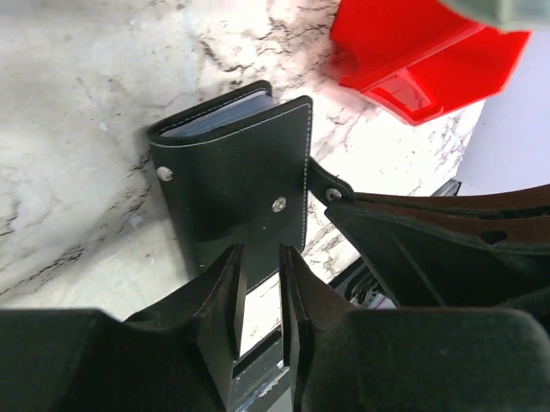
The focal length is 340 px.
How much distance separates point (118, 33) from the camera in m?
0.111

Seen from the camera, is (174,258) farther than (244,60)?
Yes

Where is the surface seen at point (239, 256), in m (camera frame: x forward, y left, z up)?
(0.129, 0.015, -0.018)

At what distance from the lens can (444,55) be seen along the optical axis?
0.240 meters

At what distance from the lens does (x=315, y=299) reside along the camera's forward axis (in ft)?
0.278

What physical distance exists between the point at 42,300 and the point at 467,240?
0.559ft

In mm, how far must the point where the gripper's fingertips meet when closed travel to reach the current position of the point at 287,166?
47

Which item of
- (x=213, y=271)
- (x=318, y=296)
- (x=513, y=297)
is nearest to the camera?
(x=318, y=296)

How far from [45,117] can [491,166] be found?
71.1cm

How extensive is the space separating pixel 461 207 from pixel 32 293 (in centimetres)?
18.0

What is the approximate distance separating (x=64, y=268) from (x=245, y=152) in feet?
0.284

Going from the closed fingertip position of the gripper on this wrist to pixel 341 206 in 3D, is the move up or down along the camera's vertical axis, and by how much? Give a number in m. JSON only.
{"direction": "up", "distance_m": 0.021}

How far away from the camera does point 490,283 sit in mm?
140

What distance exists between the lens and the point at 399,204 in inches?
6.50

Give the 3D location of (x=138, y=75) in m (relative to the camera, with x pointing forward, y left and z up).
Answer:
(0.122, 0.051, 0.049)

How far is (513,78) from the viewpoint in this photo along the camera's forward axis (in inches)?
21.74

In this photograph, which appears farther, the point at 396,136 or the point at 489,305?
the point at 396,136

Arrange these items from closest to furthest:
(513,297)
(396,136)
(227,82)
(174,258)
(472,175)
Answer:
(513,297) → (227,82) → (174,258) → (396,136) → (472,175)

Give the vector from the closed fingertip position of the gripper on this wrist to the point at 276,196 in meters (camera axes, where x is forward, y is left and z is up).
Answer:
(0.024, -0.006, 0.026)

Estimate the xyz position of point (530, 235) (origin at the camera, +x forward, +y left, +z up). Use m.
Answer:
(0.120, -0.091, -0.009)

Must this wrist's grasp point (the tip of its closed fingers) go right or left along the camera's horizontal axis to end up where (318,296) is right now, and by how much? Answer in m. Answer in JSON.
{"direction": "right", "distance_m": 0.017}

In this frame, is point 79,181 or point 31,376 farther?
point 79,181

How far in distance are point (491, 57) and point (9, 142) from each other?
269 millimetres

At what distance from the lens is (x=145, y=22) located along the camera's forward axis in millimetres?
116

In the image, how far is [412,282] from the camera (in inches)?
6.61

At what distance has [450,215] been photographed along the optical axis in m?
0.149

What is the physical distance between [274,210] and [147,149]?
7.0 cm
